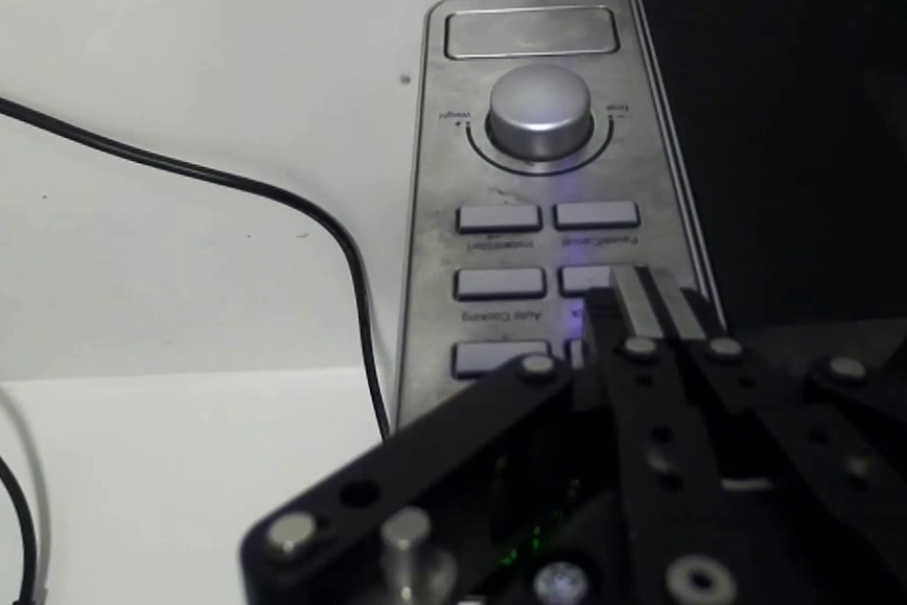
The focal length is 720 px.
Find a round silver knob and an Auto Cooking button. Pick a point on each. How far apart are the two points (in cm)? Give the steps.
Round silver knob: pixel (541, 109), depth ≈ 21.0 cm
Auto Cooking button: pixel (499, 284), depth ≈ 18.3 cm
Difference across the image ≈ 5.1 cm
Depth difference = 21.0 − 18.3 = 2.7 cm
Total distance = √(difference across the image² + depth difference²) = √(5.1² + 2.7²) = 5.8 cm
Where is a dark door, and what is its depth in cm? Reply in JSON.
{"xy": [887, 156], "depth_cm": 21.1}
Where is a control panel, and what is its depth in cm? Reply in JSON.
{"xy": [439, 196], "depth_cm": 20.3}
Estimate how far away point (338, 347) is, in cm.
48.7
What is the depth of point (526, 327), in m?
0.174
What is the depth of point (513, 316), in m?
0.177
